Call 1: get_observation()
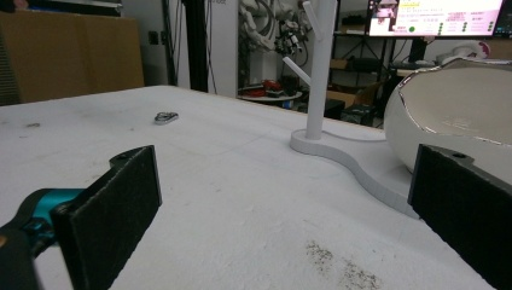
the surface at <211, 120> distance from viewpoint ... 0.45 m
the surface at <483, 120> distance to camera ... 0.25 m
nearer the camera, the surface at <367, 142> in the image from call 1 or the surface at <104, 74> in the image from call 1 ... The surface at <367, 142> in the image from call 1
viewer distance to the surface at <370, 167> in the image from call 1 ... 0.27 m
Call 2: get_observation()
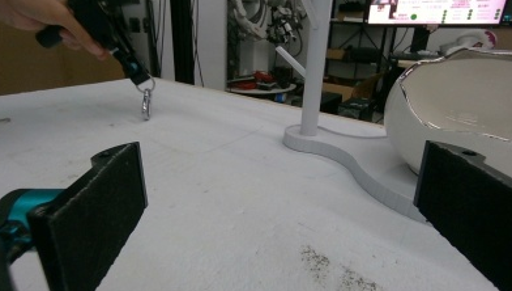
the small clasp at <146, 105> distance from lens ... 0.42 m
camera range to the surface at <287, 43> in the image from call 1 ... 3.06 m
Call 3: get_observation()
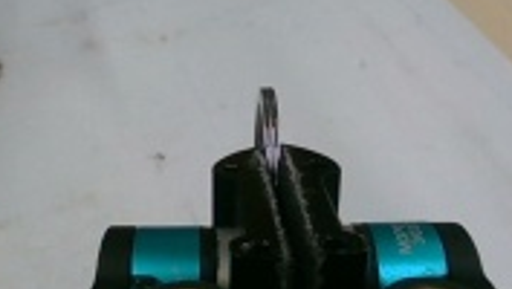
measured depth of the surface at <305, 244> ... 0.09 m
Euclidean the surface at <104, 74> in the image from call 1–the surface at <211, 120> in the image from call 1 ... 1.68 m
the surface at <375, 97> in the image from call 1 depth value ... 2.69 m
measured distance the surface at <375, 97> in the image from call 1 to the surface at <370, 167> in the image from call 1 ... 2.72 m
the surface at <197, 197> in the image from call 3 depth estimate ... 0.37 m
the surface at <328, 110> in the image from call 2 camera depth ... 1.81 m
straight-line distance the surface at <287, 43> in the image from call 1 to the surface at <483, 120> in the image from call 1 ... 3.04 m
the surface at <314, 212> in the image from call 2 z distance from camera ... 0.22 m
